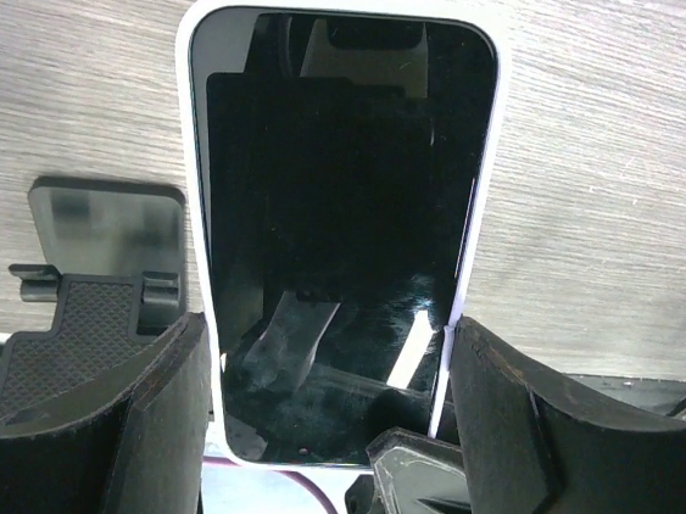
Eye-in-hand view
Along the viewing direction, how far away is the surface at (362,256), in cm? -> 12.9 cm.
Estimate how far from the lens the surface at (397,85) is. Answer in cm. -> 10.5 cm.
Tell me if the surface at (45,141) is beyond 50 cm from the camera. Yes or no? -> No.
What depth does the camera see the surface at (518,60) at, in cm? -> 21.4 cm.
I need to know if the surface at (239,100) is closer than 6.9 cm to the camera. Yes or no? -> No.
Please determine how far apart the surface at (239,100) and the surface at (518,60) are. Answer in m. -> 0.157 m.
